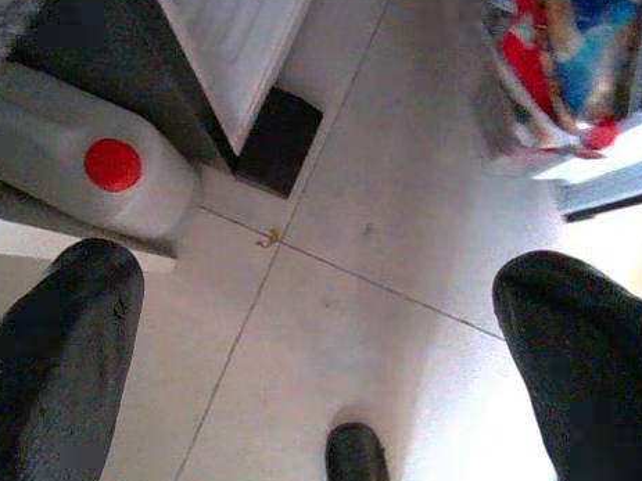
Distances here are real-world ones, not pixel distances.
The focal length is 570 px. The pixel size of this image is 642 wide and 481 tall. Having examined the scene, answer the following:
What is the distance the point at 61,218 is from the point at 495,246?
1.571ft

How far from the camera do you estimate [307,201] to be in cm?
69.0

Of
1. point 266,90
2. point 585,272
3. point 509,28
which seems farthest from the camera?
point 266,90

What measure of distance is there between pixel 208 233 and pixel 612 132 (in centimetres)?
44.4

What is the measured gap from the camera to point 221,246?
686mm

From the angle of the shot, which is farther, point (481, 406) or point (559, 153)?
point (481, 406)

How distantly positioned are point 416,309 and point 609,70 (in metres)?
0.346

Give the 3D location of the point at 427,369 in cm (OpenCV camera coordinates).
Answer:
(12.5, 15.2, 67.2)

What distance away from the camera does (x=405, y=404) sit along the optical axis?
2.197 ft

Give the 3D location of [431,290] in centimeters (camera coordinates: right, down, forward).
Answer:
(13.0, 6.0, 67.9)

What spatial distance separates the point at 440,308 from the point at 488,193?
150 millimetres

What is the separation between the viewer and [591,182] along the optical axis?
1.728 feet

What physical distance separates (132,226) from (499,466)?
491mm

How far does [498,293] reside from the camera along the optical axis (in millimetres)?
114

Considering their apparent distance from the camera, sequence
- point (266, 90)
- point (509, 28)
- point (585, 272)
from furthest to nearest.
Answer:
point (266, 90) → point (509, 28) → point (585, 272)

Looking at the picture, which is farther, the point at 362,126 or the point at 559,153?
the point at 362,126

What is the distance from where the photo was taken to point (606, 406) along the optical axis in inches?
2.98

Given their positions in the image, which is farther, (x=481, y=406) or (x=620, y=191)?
(x=481, y=406)

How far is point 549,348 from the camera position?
0.301ft

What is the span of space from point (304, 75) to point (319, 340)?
32.5 centimetres

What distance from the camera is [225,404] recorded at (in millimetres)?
671

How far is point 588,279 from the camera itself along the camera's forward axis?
88 mm

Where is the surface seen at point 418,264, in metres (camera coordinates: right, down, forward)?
(0.115, 0.029, 0.682)
